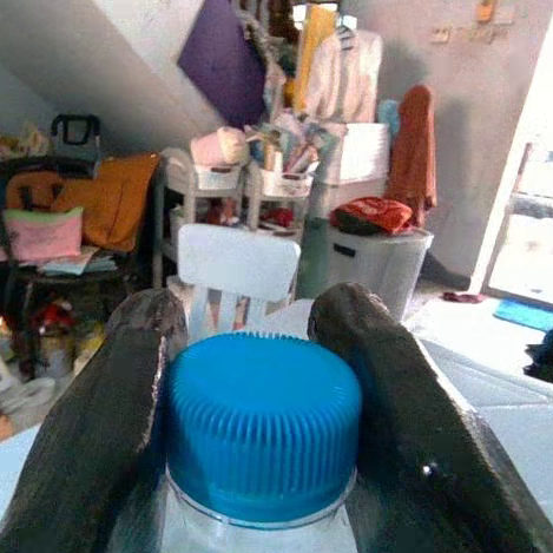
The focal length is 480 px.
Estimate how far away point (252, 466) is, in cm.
6.1
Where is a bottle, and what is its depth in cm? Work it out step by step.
Location: (263, 409)
Endpoints: (167, 448), (355, 455)
Apparent size = √((355 − 167)² + (455 − 448)²) = 188 px
Real size ≈ 2.6 cm
Depth = focal length × real size / apparent size = 480 × 2.6 / 188 = 6.6 cm
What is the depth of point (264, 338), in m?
0.081
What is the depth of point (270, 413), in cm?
6.3
